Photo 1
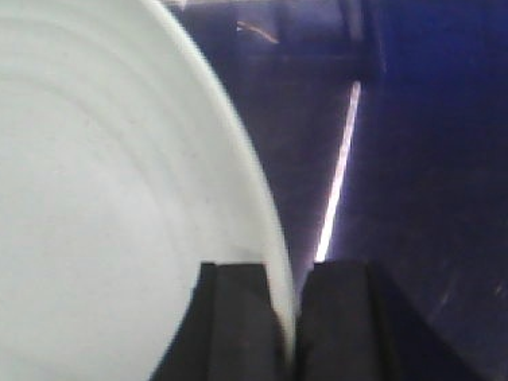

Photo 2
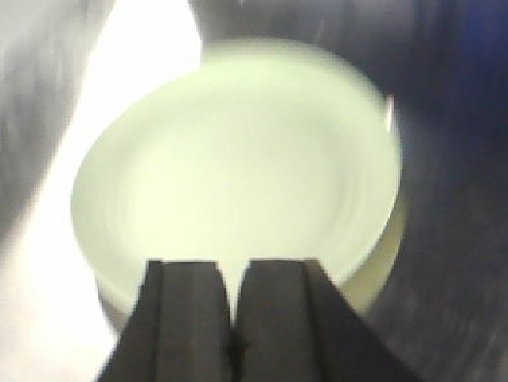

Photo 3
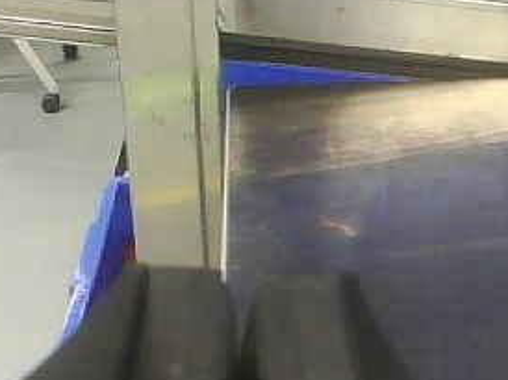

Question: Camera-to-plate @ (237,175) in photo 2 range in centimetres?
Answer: About 46.3 centimeters

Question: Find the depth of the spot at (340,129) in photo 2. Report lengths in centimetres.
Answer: About 44.6 centimeters

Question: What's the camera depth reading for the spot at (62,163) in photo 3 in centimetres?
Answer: About 247.3 centimeters

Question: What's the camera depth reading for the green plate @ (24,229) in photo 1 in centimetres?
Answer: About 16.3 centimeters

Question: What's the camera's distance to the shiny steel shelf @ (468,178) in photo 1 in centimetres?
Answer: About 37.4 centimeters

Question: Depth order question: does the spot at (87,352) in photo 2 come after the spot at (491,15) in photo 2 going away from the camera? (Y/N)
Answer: N

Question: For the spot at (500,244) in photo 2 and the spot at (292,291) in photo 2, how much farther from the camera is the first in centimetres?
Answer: About 30.7 centimeters

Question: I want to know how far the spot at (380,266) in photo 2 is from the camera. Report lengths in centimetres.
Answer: About 41.2 centimeters

